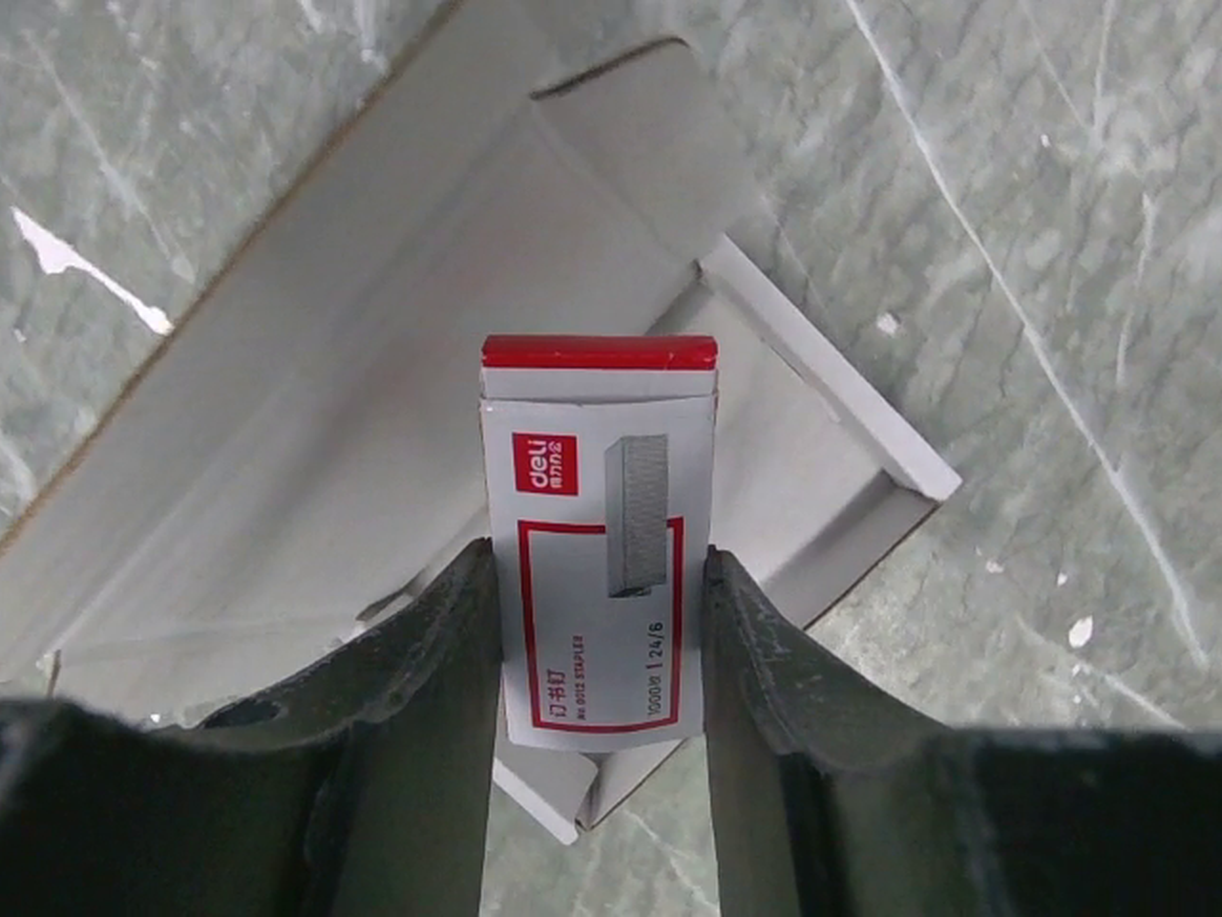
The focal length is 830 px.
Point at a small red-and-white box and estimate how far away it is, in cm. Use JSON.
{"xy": [598, 402], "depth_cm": 12.6}
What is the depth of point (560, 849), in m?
0.238
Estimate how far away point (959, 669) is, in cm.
21.8
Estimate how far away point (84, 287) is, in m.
0.226
